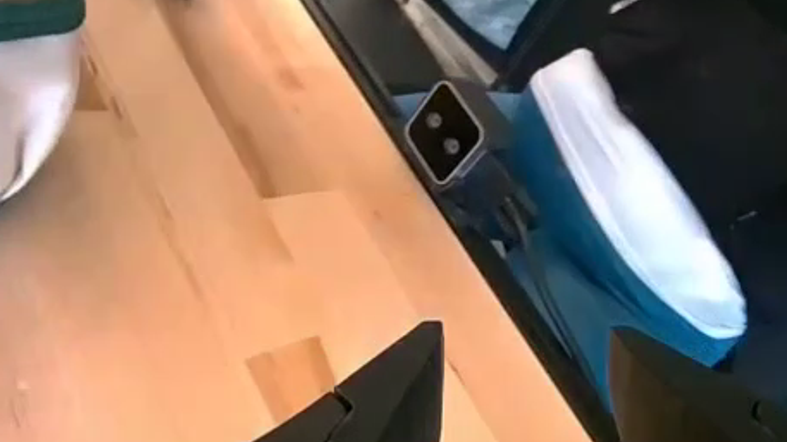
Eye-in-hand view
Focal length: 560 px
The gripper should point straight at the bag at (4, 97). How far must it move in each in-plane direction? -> left by 13 cm, then up by 5 cm
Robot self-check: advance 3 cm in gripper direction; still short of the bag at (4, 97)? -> yes
